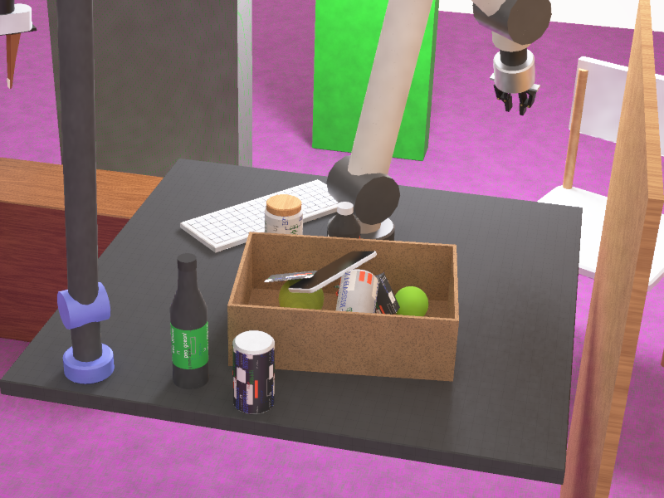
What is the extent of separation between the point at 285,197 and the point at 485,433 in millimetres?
627

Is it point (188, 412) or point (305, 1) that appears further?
point (305, 1)

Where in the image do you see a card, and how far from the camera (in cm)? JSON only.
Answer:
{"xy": [290, 276], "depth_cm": 206.9}

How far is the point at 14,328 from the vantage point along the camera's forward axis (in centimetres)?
341.7

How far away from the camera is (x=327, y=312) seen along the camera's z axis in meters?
1.921

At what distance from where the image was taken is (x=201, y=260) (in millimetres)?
2301

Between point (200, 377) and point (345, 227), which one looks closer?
point (200, 377)

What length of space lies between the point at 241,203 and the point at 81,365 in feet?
2.222

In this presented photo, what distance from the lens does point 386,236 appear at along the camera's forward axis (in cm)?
234.1

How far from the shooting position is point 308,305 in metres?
2.067

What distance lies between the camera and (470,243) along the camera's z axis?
94.24 inches

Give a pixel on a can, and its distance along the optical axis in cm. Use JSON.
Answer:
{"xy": [253, 372], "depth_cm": 182.7}

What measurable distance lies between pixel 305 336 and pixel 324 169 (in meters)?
2.626

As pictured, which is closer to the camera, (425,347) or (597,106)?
(425,347)

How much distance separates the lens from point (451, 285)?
81.88 inches

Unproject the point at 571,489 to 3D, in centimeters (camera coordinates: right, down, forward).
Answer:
(49.8, 50.0, 243.9)

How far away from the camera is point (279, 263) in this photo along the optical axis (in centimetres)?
217.7

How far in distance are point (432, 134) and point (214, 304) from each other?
2.834 m

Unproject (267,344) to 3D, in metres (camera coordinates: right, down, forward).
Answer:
(-0.100, 0.149, 1.828)
